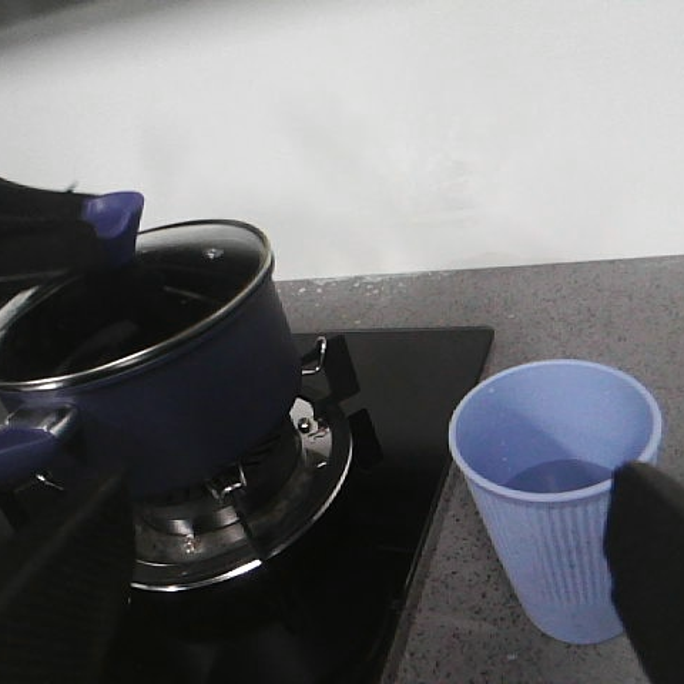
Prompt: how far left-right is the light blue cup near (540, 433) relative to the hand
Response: 7.6cm right or so.

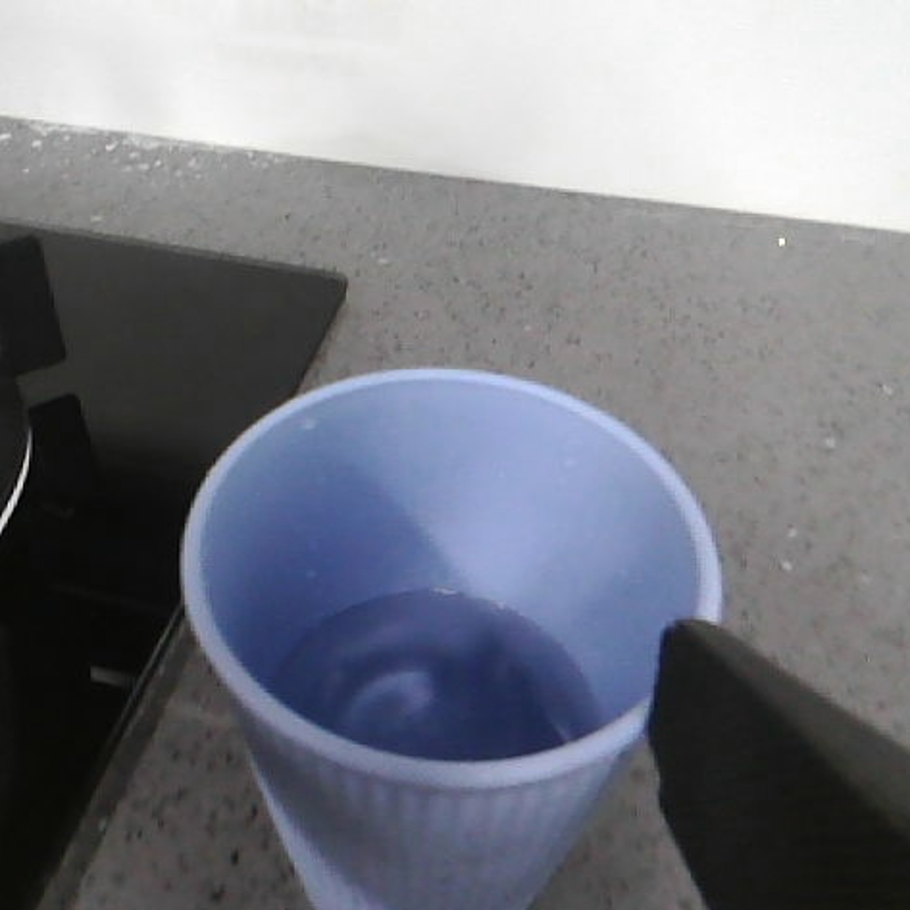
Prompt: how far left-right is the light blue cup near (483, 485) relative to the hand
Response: 2.8cm right or so.

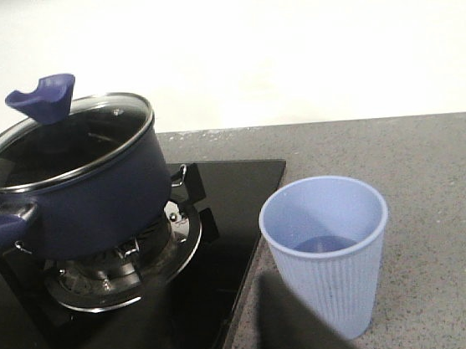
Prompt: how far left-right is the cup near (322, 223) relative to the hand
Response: 8.4cm right or so.

